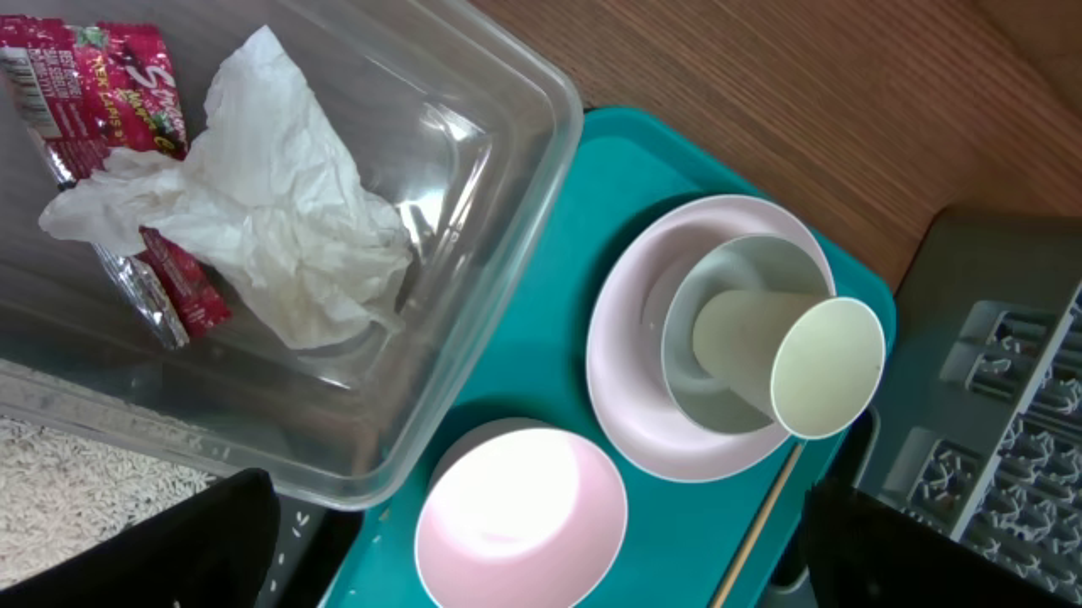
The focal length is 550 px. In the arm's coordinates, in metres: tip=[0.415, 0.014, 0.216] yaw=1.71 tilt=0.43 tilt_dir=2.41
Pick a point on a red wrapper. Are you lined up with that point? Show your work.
Red wrapper: pixel (102, 85)
Going straight down, the gripper lands at: (407, 297)
Offset right in the picture ≈ -0.120 m
Offset up in the picture ≈ 0.097 m
Picture right, in the arm's axes = (cos(yaw), sin(yaw)) = (cos(1.71), sin(1.71)) = (-0.139, 0.990)
Picture up, in the arm's axes = (-sin(yaw), cos(yaw)) = (-0.990, -0.139)
Move = offset right * picture right + offset up * picture up = -0.120 * (-0.139, 0.990) + 0.097 * (-0.990, -0.139) = (-0.079, -0.132) m
New position = tip + move = (0.415, 0.014) + (-0.079, -0.132) = (0.336, -0.118) m
Length of the move = sqrt((-0.079)^2 + (-0.132)^2) = 0.154 m
Lined up (within 0.02 m)? 0.154 >= 0.02, so no
